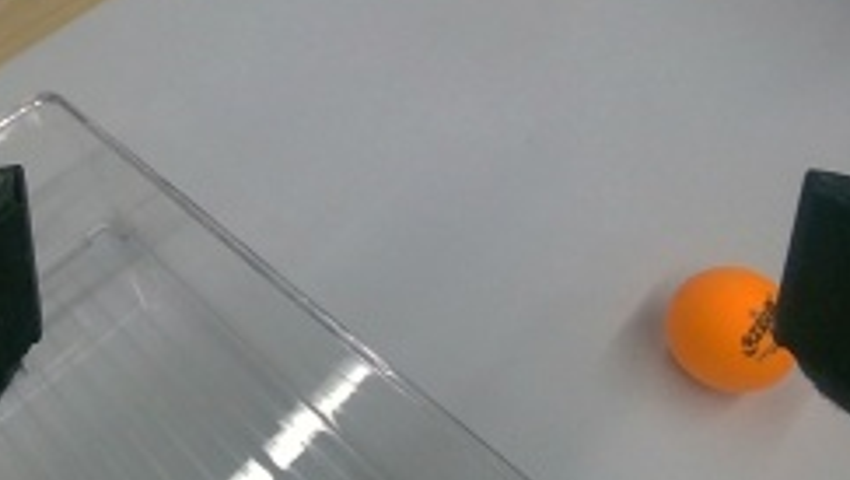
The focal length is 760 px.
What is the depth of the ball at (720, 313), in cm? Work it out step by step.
Actual size: about 4.0 cm
Edge pixels: (710, 268), (739, 394)
Size in pixels = sqrt((739 - 710)^2 + (394 - 268)^2) = 129 px
Distance = focal length * actual size / size in pixels = 760 * 4.0 / 129 = 23.6 cm
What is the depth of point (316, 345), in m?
0.285
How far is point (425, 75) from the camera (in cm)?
37.5
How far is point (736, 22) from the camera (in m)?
0.379
